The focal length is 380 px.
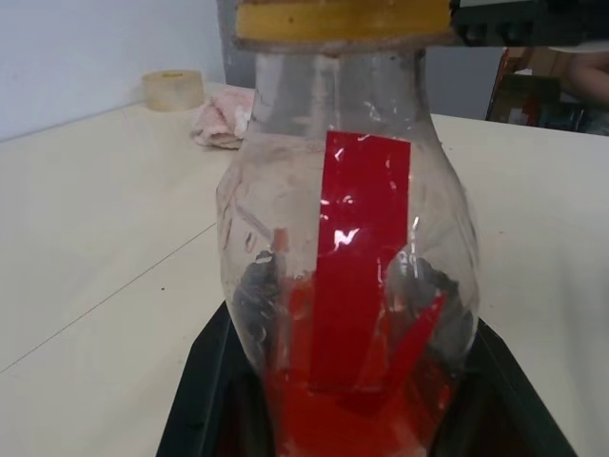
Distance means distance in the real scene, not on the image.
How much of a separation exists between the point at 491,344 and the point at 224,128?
16.67 inches

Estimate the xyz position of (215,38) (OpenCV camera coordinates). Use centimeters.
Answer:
(-18.1, -39.2, 75.8)

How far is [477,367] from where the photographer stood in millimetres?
67

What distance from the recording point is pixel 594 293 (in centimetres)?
25.2

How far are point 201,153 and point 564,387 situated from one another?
16.24 inches

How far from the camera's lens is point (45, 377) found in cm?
20.2

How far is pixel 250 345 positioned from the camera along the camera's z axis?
6.5 centimetres

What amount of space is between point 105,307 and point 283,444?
0.222 meters

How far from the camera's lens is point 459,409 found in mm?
66

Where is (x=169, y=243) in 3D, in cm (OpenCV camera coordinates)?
(-11.0, 1.1, 30.6)

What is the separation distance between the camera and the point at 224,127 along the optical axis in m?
0.448

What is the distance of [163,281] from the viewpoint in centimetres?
26.7

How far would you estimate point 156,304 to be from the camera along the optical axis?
9.81 inches

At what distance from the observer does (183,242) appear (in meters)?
0.306

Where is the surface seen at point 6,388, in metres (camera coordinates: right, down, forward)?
(-0.158, 0.084, 0.196)

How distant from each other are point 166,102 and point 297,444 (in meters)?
0.639

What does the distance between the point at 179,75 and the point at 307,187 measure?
63.2cm
